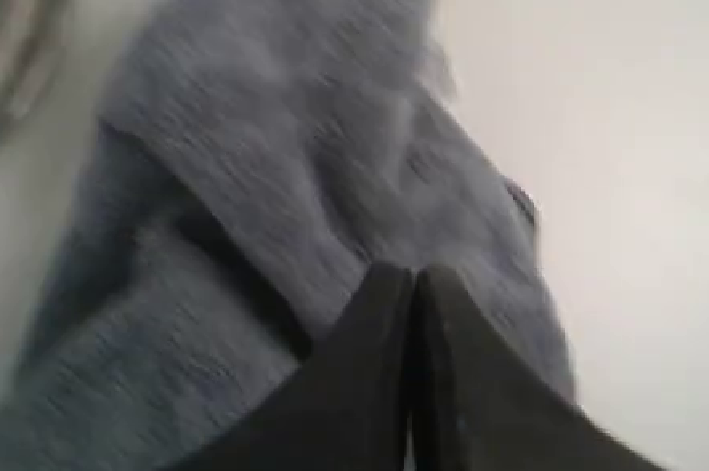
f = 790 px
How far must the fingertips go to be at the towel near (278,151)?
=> That's about 10.8 centimeters.
